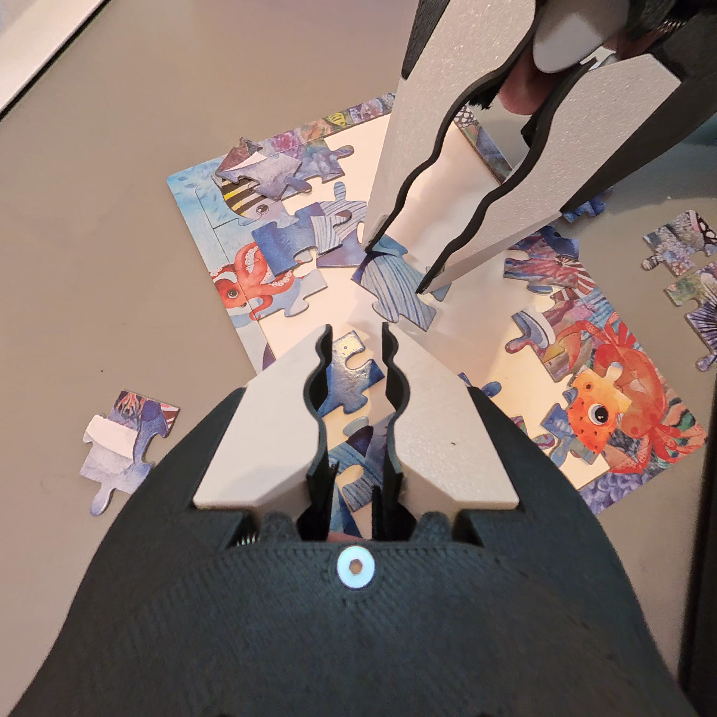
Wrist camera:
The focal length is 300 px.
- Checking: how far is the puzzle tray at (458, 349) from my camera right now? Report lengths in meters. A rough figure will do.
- about 0.18 metres
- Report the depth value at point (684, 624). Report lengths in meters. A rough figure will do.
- about 0.16 metres
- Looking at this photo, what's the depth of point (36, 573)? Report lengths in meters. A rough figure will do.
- about 0.15 metres
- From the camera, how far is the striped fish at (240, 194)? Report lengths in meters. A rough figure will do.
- about 0.20 metres
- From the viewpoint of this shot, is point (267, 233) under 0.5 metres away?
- yep
